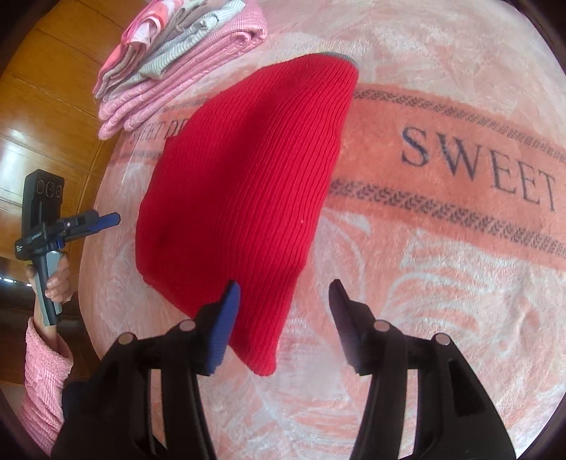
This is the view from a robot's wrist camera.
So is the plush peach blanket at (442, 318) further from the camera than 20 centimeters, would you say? no
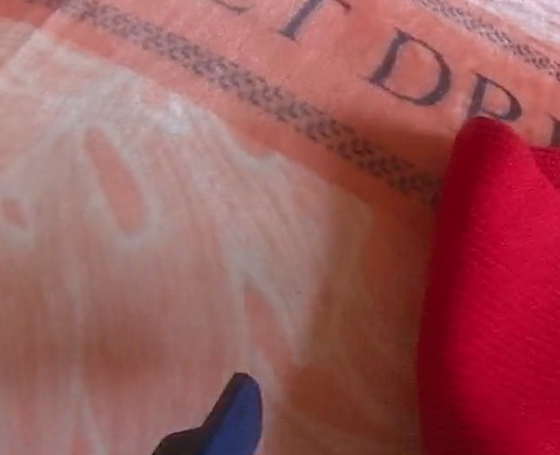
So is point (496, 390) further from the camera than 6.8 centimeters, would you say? yes
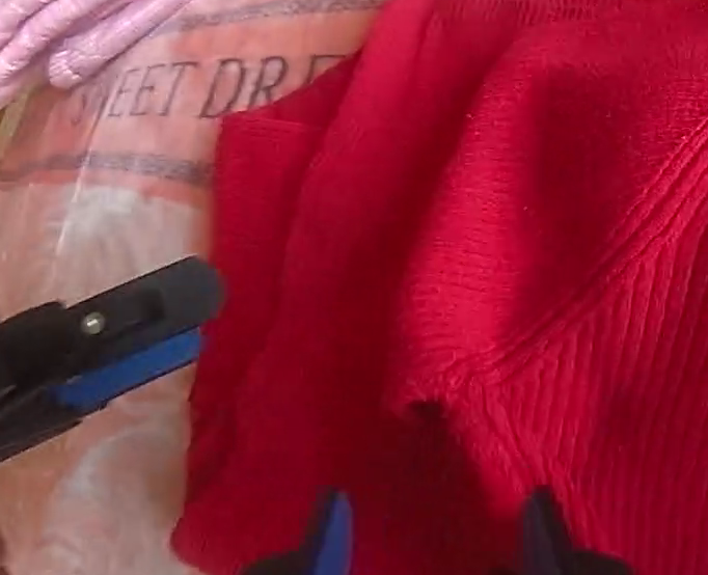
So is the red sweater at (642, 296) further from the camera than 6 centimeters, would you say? yes
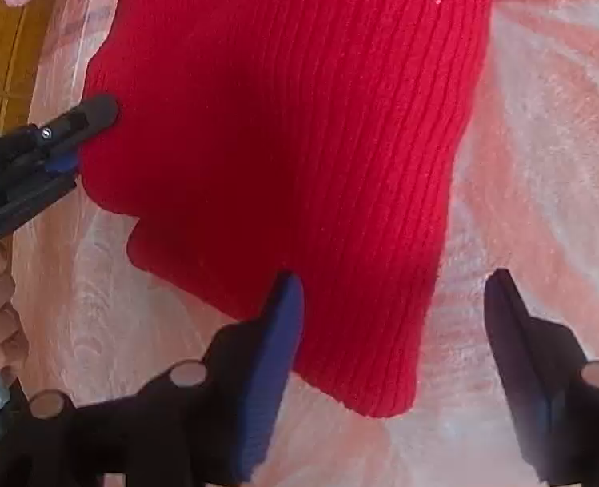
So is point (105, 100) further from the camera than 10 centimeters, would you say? yes
